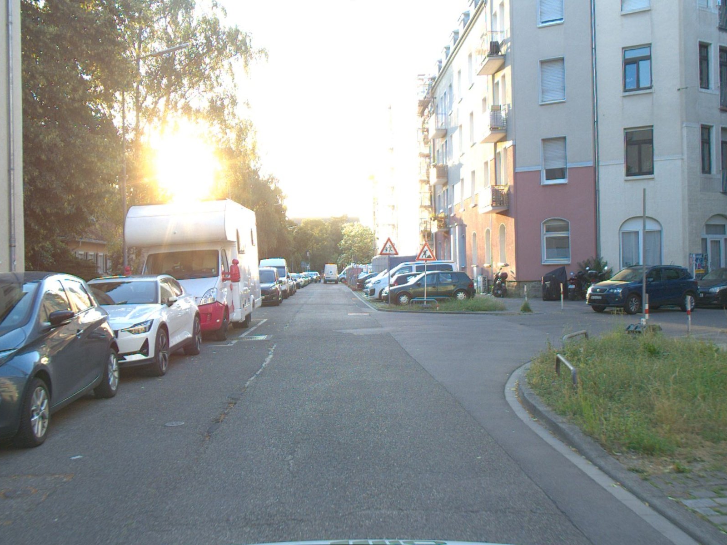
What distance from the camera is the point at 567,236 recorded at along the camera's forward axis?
3397cm

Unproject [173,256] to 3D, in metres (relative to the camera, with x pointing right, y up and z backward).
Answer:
(-4.41, 0.35, -16.96)

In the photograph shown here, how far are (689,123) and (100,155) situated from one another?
78.6 ft

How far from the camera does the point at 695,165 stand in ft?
104

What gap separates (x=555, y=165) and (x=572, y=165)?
3.08ft

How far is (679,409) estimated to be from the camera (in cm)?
749

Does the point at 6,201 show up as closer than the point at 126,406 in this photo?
No

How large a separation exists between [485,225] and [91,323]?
115 ft

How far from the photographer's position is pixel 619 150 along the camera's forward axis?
107ft

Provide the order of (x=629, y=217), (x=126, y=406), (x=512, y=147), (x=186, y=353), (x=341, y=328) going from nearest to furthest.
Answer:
1. (x=126, y=406)
2. (x=186, y=353)
3. (x=341, y=328)
4. (x=629, y=217)
5. (x=512, y=147)

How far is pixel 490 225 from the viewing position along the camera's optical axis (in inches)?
1601

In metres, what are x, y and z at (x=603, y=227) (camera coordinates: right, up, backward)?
(10.61, 1.89, -32.60)

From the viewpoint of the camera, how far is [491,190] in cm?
3572

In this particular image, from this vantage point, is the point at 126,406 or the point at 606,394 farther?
the point at 126,406

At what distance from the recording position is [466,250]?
1870 inches

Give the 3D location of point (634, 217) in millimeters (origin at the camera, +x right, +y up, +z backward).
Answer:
(11927, 2315, -32464)

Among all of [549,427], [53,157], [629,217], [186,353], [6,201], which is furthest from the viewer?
[629,217]

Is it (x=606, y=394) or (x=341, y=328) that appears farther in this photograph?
(x=341, y=328)

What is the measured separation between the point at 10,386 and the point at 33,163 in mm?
16592

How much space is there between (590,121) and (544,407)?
2758 cm

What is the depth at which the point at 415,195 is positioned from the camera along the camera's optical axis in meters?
61.9

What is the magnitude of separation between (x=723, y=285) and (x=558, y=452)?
23.4 metres

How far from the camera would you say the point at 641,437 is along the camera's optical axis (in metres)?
6.24
